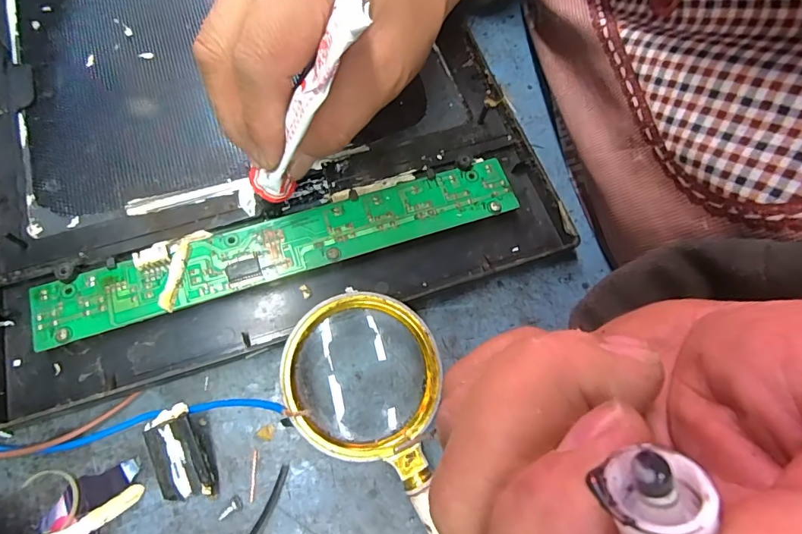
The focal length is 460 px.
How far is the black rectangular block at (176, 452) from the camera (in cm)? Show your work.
Edges: (178, 403), (204, 496)
Real size ≈ 4.1 cm
Apparent size = sqrt((204 - 178)^2 + (496 - 403)^2) = 97 px
Distance from the camera = focal length * real size / apparent size = 460 * 4.1 / 97 = 19.4 cm
